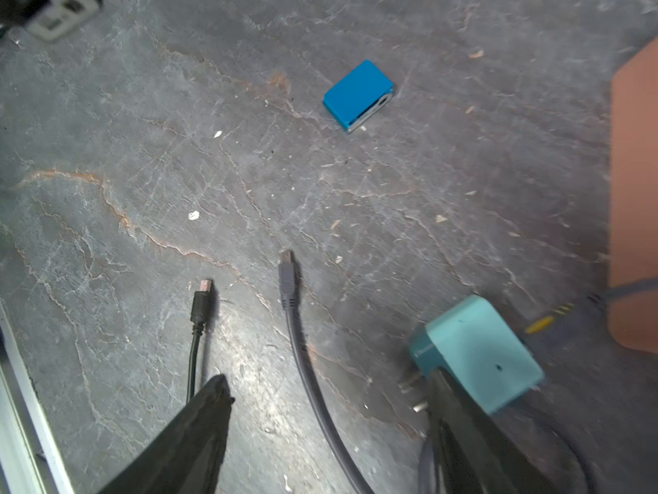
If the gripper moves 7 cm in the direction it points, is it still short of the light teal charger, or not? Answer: No.
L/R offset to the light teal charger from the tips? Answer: 7.3 cm to the right.
